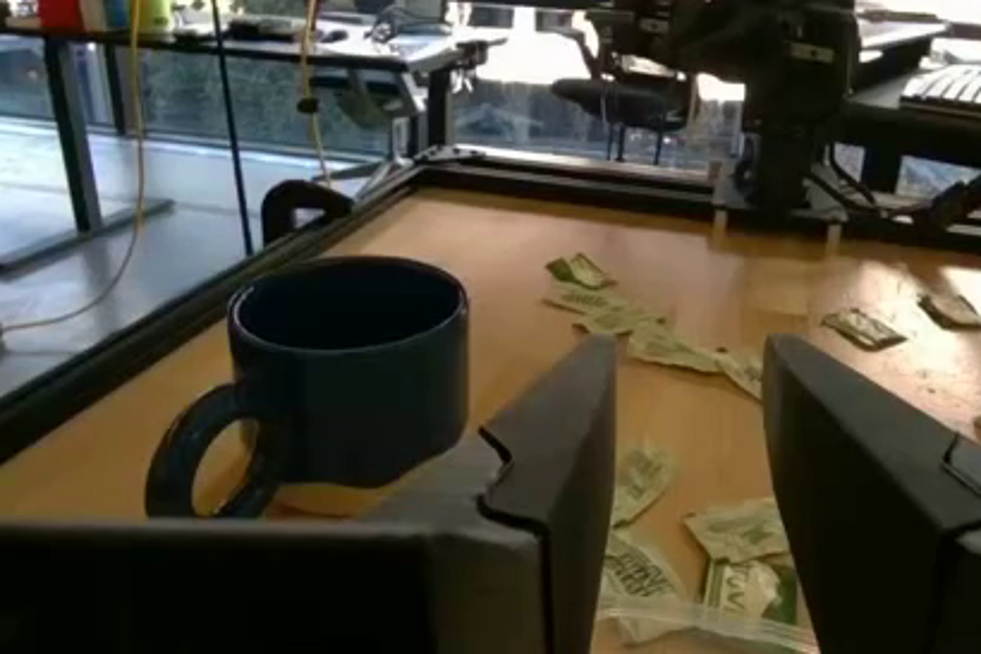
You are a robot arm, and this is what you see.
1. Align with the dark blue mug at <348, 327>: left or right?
The dark blue mug at <348, 327>? left.
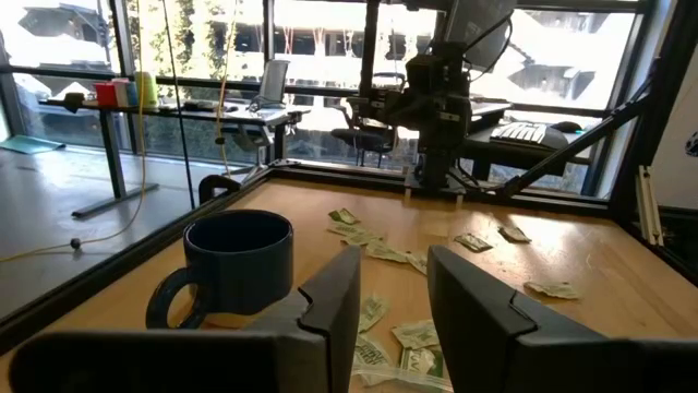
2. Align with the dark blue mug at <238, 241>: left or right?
The dark blue mug at <238, 241>? left.
